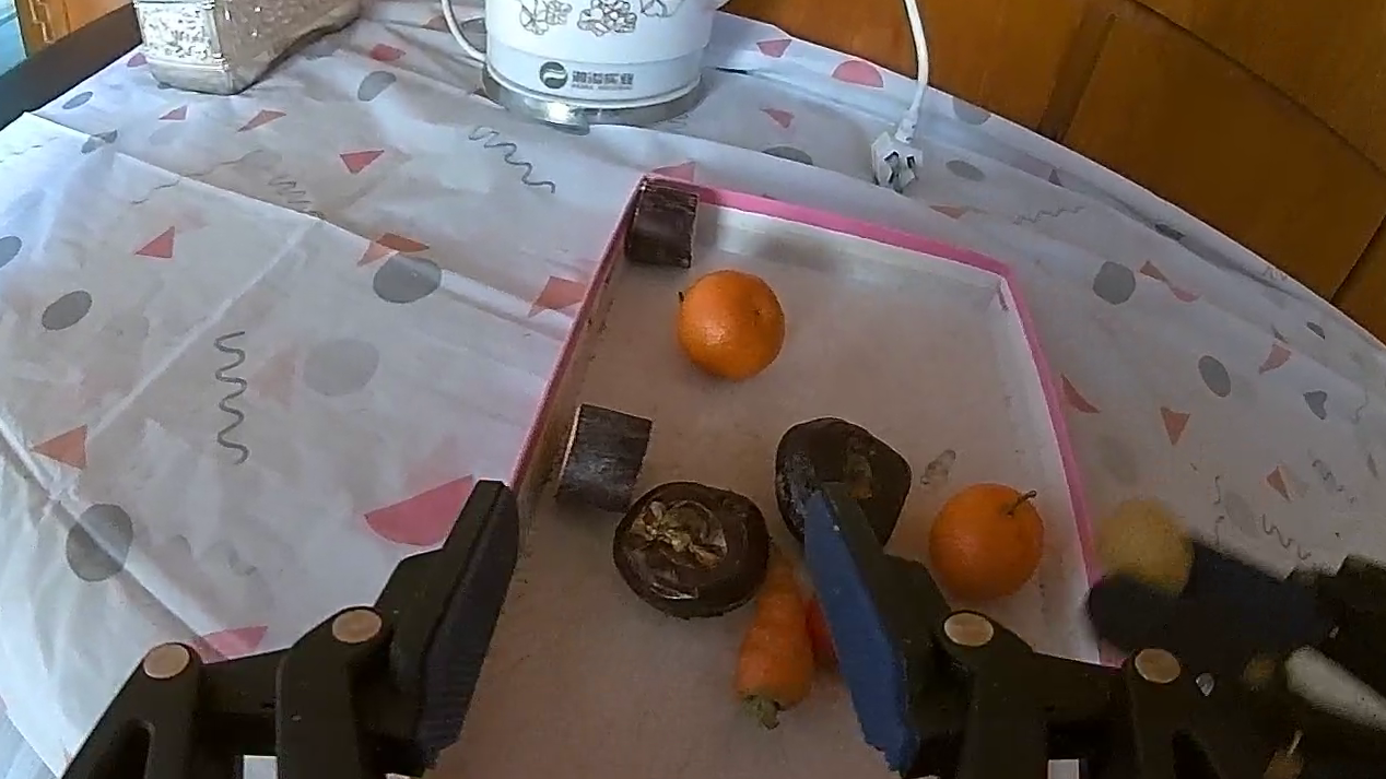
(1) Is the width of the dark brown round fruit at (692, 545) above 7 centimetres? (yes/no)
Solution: No
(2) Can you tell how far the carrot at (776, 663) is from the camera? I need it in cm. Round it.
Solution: 16 centimetres
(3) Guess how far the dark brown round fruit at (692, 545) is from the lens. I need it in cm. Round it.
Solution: 18 centimetres
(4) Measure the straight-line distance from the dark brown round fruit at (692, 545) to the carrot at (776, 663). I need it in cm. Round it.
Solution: 4 centimetres
